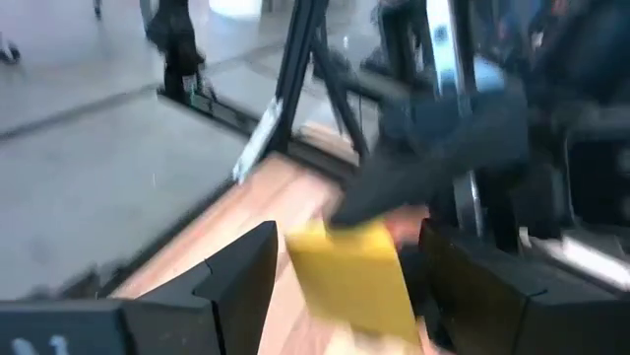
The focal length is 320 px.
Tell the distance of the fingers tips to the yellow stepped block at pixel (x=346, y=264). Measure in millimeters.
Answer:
Approx. 21 mm.
